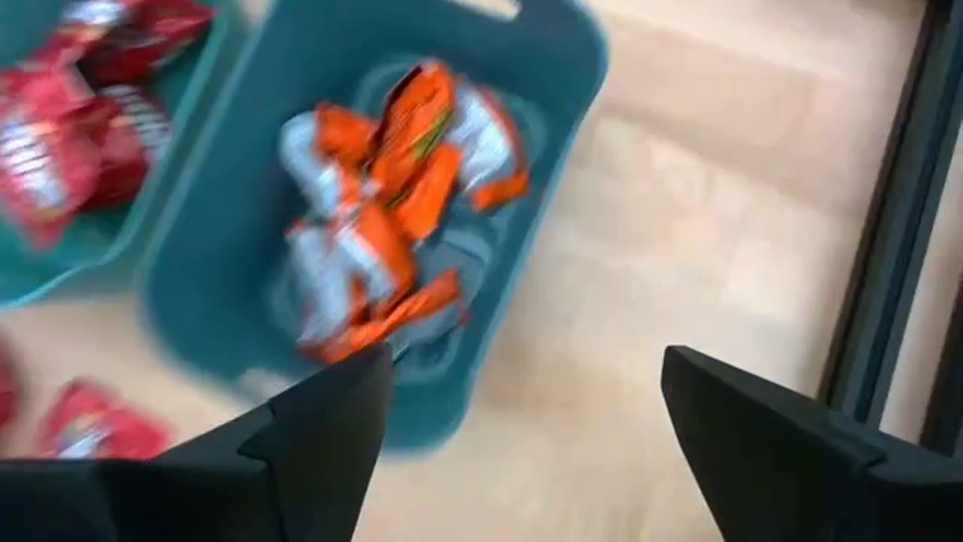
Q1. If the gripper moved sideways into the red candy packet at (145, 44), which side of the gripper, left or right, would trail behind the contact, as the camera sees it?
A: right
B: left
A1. A

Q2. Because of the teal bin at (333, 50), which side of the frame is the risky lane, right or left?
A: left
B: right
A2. A

